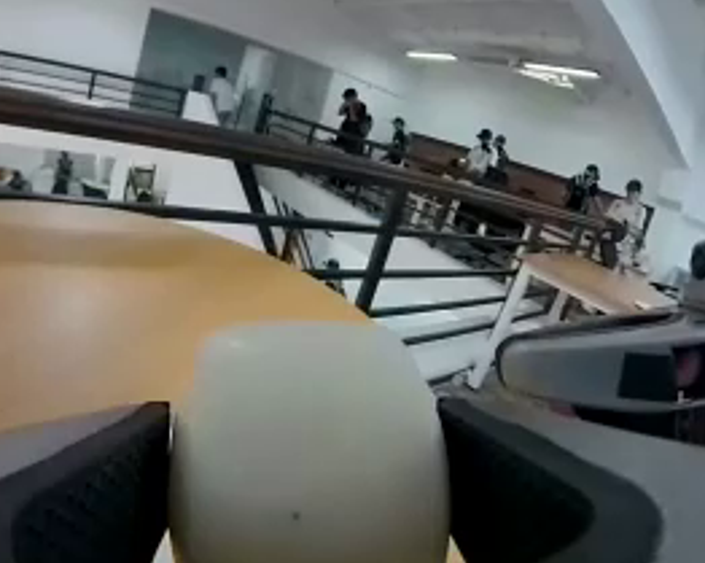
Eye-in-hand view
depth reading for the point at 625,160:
5.50 metres
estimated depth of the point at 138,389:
0.42 metres
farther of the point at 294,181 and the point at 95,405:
the point at 294,181
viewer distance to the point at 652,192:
5.35 metres
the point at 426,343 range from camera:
2.15 metres
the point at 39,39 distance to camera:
4.14 metres
